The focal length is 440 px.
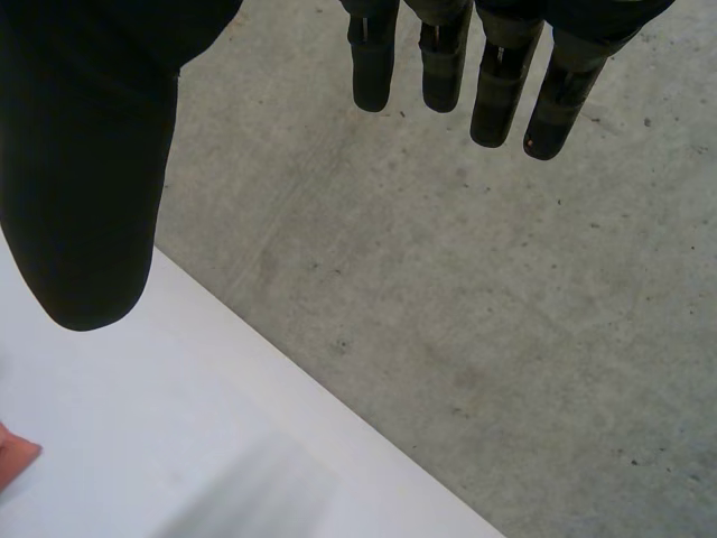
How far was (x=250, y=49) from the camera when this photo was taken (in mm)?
732

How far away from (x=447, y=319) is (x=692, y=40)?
49.2 centimetres

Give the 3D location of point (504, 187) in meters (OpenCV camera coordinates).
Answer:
(0.218, -0.113, 0.641)

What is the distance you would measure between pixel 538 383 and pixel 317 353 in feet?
1.117

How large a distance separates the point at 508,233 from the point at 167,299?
51.1 centimetres

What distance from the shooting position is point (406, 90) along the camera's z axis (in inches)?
26.39

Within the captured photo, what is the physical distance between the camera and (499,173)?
2.106ft

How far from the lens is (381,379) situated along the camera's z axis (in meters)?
0.700

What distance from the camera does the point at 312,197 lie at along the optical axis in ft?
2.349

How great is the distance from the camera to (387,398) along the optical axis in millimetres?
700

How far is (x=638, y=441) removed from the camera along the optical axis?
2.005 ft

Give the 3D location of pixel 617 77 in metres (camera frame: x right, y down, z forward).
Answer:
(0.360, -0.256, 0.597)

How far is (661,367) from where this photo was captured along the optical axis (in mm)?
600

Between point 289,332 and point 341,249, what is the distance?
164 millimetres

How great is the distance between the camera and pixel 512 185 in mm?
638

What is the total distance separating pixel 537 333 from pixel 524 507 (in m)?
0.264

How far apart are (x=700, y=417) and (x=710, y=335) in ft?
0.368

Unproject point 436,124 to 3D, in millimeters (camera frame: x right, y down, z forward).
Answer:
(123, -211, 661)
